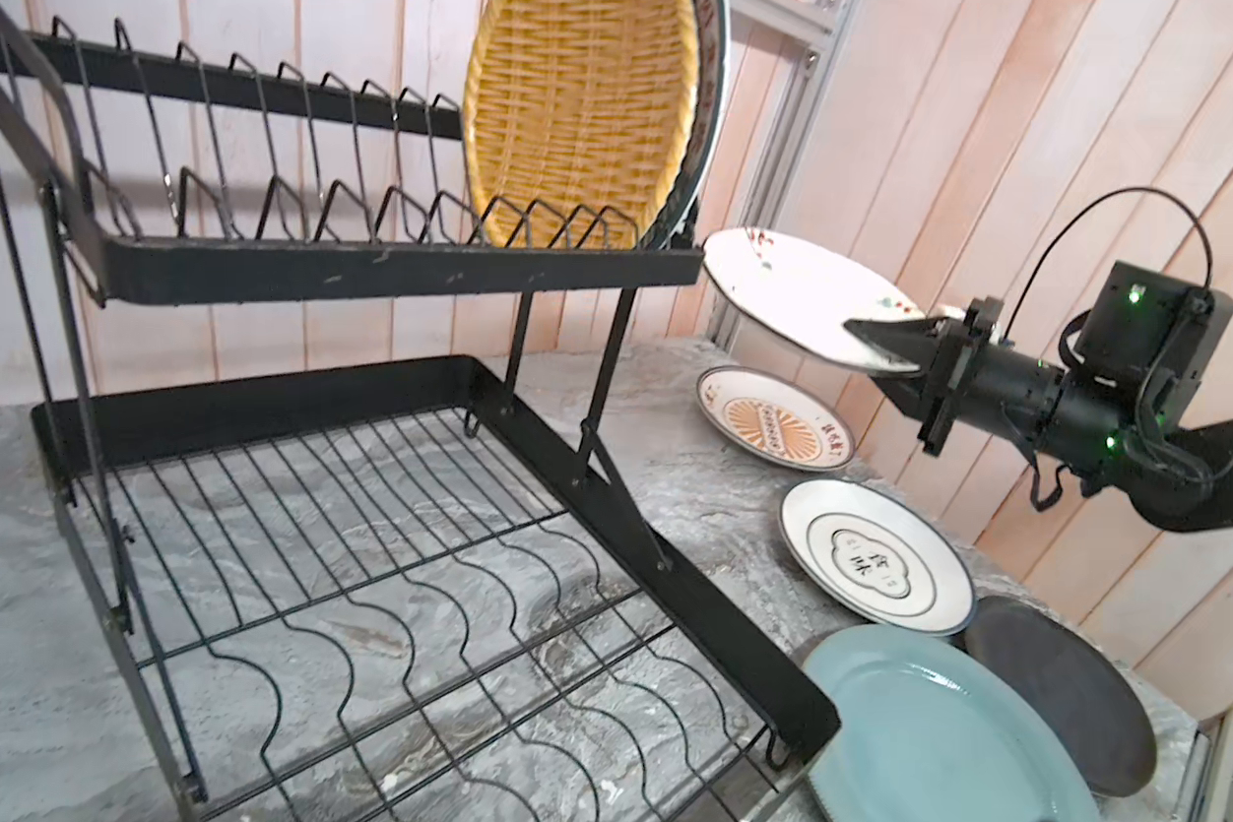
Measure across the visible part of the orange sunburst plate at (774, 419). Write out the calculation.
Physical size ≈ 19.9 cm
Edges: (696, 382), (851, 459)
Size in the image = √((851 − 696)² + (459 − 382)²) = 173 px
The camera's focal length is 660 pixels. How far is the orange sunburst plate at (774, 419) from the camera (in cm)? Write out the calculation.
Depth = focal length × physical size / size in the image = 660 × 19.9 / 173 = 75.9 cm
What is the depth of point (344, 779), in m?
0.340
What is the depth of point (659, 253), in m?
0.339
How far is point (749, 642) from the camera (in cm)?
42.6
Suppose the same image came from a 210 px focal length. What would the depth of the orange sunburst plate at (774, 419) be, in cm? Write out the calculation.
Depth = focal length × physical size / size in the image = 210 × 19.9 / 173 = 24.2 cm
